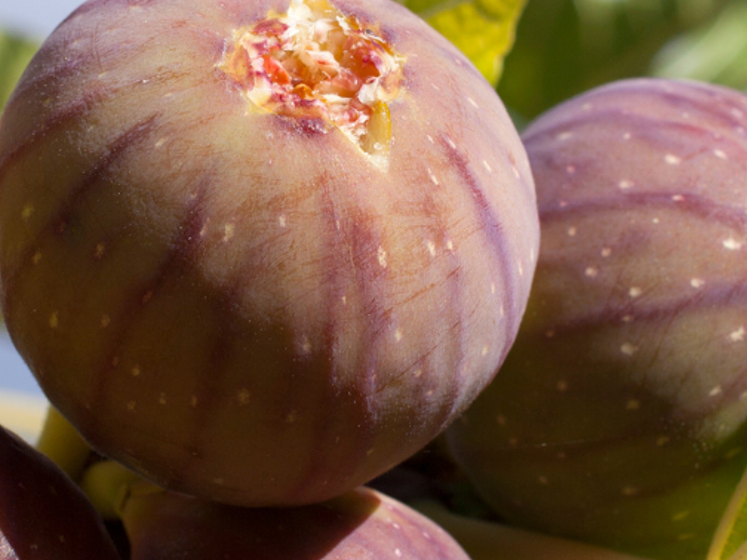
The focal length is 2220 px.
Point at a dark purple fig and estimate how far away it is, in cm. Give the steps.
Location: (255, 225)
Endpoints: (60, 30), (451, 417)
Apparent span = sqrt((451 - 60)**2 + (417 - 30)**2) = 550 px
Real span ~ 4.7 cm
Depth = focal length * real span / apparent span = 2220 * 4.7 / 550 = 19.0 cm
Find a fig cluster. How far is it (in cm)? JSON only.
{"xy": [251, 449], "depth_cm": 19.1}
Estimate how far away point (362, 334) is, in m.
0.186
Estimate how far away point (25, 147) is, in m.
0.191
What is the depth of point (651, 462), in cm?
22.1
